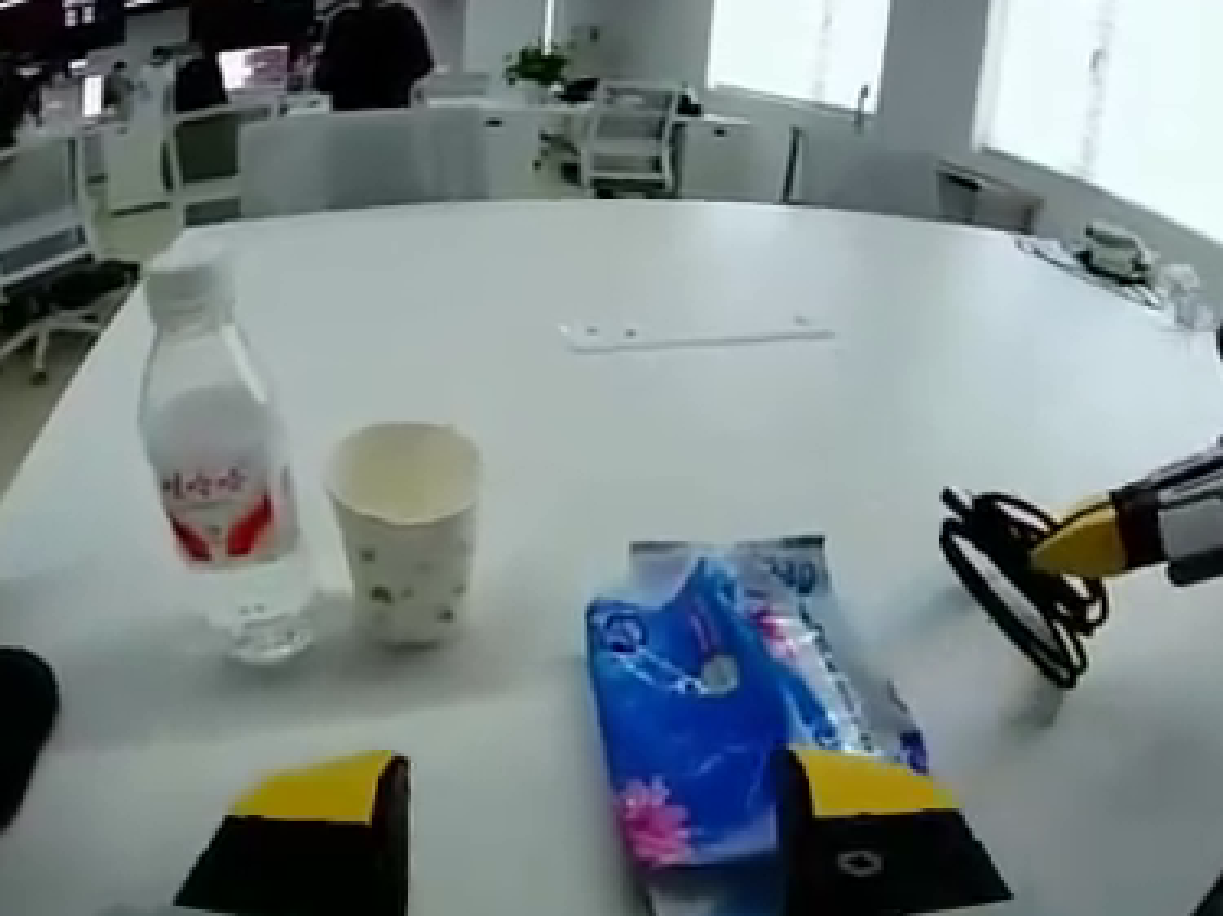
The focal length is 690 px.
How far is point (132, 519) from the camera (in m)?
0.338
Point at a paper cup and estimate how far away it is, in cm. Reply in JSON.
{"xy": [402, 480], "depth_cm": 29.9}
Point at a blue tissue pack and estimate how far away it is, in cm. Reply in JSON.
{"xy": [722, 656], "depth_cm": 25.7}
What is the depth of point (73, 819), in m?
0.182
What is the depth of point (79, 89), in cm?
226.8
